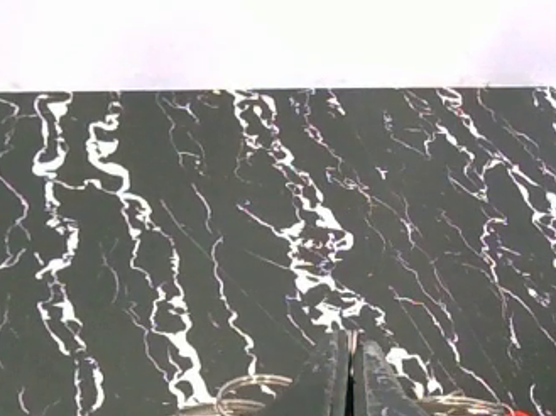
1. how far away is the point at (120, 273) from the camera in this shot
0.439 m
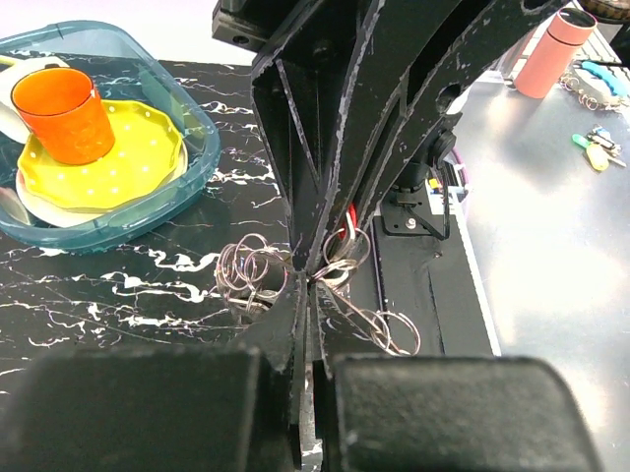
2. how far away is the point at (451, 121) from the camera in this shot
0.430 m
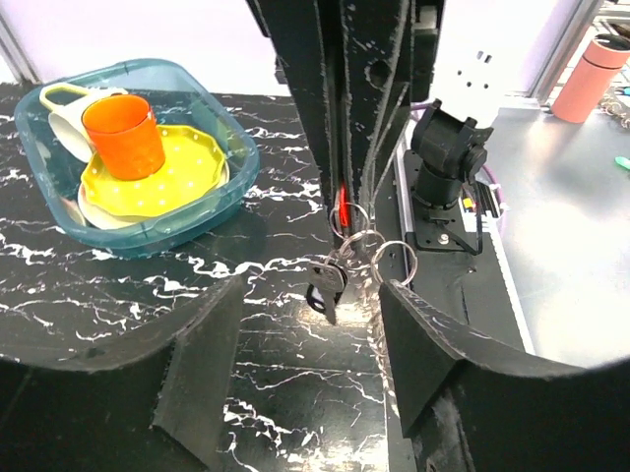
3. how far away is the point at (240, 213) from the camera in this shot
0.542 m
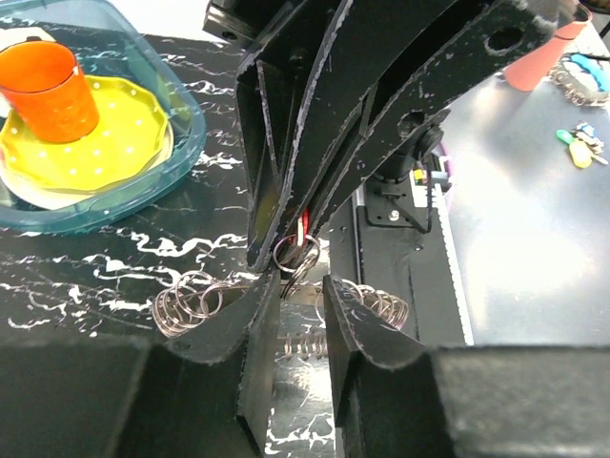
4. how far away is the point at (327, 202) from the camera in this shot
0.129 m
